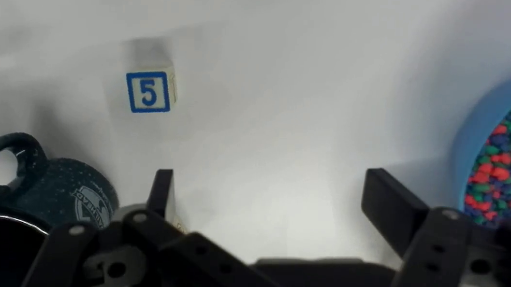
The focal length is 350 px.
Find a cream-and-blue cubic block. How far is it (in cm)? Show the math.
Pixel: (151, 85)
Opposite edges: (128, 94), (175, 88)
Apparent size = sqrt((175 - 128)**2 + (94 - 88)**2) = 47 px
True size ~ 3.5 cm
Depth = focal length * true size / apparent size = 350 * 3.5 / 47 = 26.1 cm
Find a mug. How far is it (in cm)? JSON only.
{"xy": [59, 191], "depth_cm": 26.7}
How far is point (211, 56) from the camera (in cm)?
27.2
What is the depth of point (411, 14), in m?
0.247
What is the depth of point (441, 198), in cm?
29.2
